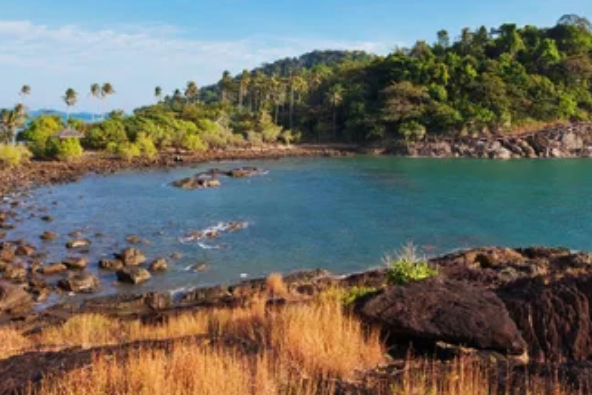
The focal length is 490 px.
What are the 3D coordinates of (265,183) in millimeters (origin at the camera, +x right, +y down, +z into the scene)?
(-3186, -1588, 53646)

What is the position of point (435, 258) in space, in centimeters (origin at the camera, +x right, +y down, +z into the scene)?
(714, 304, 2461)

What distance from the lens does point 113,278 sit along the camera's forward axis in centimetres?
2430

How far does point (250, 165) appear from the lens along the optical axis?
7062 centimetres

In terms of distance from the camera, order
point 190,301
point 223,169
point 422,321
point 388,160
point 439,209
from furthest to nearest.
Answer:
1. point 388,160
2. point 223,169
3. point 439,209
4. point 190,301
5. point 422,321

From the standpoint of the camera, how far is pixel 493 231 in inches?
1237

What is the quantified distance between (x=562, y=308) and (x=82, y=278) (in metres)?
20.9

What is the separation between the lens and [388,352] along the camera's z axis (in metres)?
8.44

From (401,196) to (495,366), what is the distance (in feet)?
128

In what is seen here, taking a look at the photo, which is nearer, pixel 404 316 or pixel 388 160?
pixel 404 316

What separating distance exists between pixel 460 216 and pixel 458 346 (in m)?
29.6

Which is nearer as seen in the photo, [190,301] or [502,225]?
[190,301]

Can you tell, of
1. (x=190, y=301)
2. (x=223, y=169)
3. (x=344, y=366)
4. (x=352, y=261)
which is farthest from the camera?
(x=223, y=169)

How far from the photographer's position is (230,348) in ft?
24.3

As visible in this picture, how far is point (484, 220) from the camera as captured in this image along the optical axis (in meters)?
34.6

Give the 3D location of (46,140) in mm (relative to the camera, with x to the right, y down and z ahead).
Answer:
(-35548, -8379, 72160)

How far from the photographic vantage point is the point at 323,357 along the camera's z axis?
7171 mm

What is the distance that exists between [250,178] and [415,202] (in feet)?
73.2

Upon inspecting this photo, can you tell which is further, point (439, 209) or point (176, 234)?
point (439, 209)

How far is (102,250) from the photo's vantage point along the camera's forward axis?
28.7 m

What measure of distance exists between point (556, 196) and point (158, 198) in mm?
36452

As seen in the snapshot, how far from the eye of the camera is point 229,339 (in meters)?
8.20

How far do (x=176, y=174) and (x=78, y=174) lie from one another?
36.9 feet
